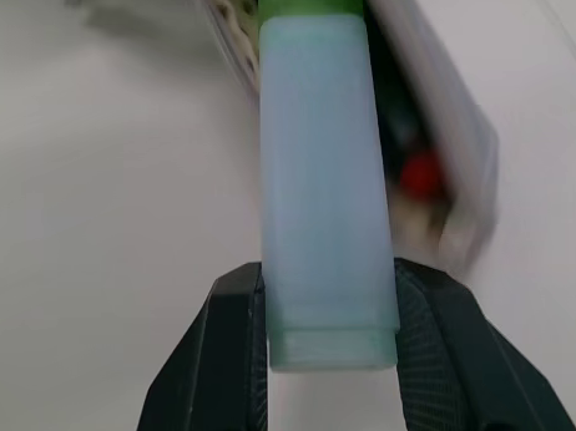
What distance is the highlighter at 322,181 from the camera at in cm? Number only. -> 9.3
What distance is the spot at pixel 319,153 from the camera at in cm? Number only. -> 9.5
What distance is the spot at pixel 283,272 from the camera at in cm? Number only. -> 8.7
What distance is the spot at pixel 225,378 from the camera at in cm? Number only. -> 6.2
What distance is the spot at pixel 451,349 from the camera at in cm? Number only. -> 6.4
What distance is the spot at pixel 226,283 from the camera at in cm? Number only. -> 8.1
